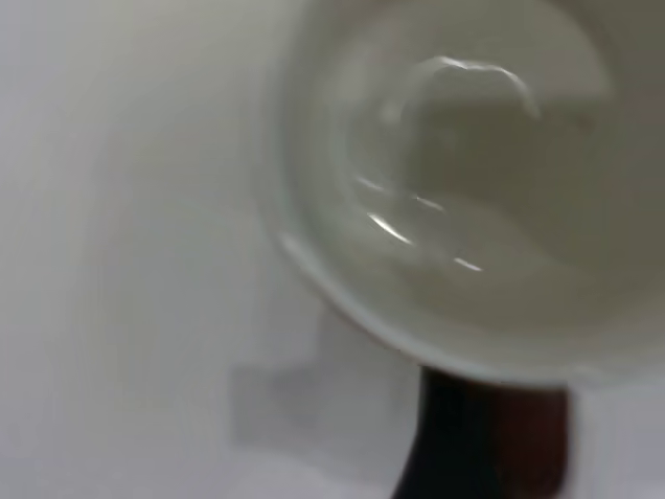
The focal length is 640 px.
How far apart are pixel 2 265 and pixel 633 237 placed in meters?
0.178

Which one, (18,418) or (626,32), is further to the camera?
(18,418)

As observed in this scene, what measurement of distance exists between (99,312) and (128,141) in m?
0.050

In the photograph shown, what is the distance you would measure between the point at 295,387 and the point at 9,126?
0.364ft

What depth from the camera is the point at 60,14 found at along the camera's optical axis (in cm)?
18.0

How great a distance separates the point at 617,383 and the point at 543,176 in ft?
0.194

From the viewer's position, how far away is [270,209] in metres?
0.184

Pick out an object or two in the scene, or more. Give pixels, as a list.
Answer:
- handle (534, 443)

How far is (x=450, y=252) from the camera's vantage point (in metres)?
0.178

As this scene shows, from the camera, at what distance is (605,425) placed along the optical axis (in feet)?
0.569

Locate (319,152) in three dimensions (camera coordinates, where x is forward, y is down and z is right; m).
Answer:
(0.181, -0.028, -0.004)

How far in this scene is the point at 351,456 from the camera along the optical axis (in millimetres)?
186

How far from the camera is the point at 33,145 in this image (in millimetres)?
186

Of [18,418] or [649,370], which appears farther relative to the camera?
[18,418]

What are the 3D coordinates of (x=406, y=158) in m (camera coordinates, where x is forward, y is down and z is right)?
(0.178, -0.025, 0.021)

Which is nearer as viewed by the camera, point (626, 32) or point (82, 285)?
point (626, 32)

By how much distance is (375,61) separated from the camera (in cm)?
17.7

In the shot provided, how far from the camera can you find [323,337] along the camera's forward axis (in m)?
0.179
